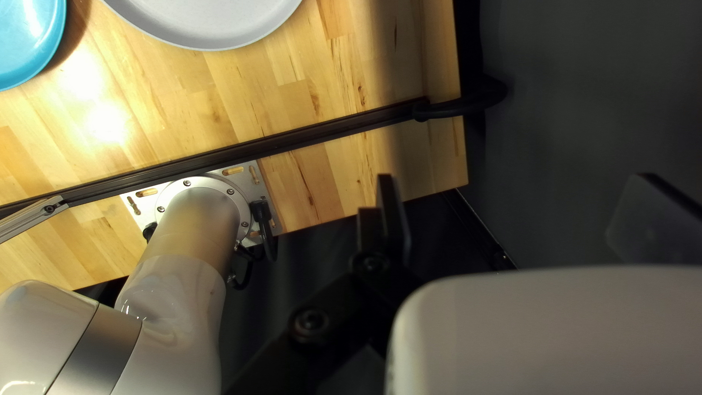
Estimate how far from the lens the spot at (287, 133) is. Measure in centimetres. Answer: Somewhere near 50.5 cm.
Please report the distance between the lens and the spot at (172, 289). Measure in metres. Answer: Somewhere near 0.358 m.
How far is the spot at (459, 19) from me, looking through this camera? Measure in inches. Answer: It's about 21.9 in away.
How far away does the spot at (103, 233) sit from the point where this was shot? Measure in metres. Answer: Looks like 0.543 m.
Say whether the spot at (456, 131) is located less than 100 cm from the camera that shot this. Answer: yes
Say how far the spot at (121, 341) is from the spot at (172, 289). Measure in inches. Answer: Roughly 3.1 in in a straight line.
